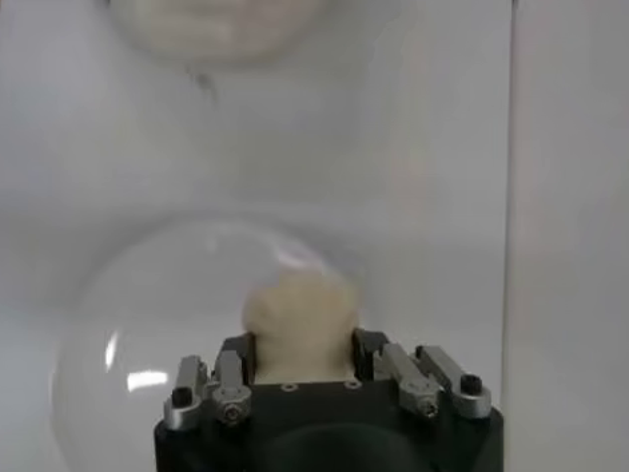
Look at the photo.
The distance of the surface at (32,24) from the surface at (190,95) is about 17.2 centimetres.
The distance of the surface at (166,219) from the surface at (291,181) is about 14.5 centimetres.
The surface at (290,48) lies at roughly 51.9 centimetres from the camera.
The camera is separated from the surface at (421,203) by 54.2 centimetres.
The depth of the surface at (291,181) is 49.9 centimetres.
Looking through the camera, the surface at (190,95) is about 47.7 centimetres away.
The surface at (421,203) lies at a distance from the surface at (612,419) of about 36.4 centimetres.
